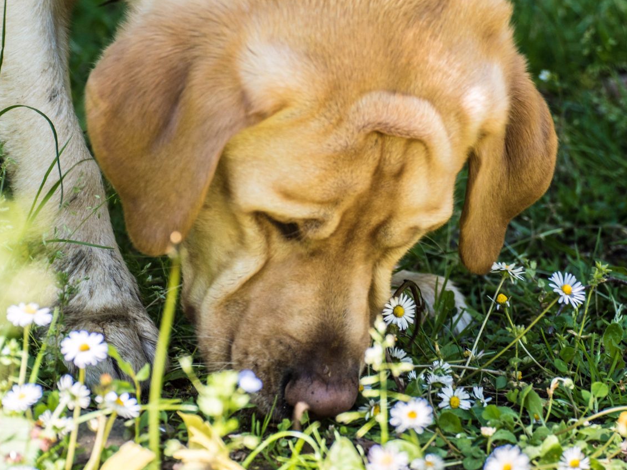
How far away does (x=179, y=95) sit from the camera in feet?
8.31

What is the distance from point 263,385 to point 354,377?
0.27 meters

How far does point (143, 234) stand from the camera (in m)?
2.60

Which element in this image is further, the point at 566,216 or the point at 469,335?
the point at 566,216

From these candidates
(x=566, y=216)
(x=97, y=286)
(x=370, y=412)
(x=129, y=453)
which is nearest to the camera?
(x=129, y=453)

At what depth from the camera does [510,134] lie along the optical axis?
10.0 ft

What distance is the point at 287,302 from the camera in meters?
2.70

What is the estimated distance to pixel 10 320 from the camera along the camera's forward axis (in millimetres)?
2417

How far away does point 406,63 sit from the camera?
2587 millimetres

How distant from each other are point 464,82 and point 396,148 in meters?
0.33

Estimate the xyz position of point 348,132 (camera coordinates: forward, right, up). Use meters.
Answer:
(2.52, 0.10, 0.29)

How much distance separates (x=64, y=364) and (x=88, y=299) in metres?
0.27

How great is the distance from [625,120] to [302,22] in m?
2.57

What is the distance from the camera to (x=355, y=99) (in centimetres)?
253

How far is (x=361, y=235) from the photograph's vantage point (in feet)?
8.92

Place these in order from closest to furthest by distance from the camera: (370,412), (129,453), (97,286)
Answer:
1. (129,453)
2. (370,412)
3. (97,286)

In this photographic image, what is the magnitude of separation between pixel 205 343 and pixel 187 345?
0.22 meters

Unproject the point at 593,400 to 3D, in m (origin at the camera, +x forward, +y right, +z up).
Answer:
(2.64, 0.83, -0.49)

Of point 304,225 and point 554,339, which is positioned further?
point 554,339

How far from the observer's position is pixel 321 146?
253 centimetres

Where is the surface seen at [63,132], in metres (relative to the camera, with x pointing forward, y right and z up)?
(3.24, -0.88, 0.36)

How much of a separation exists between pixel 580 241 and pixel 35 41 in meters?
2.46
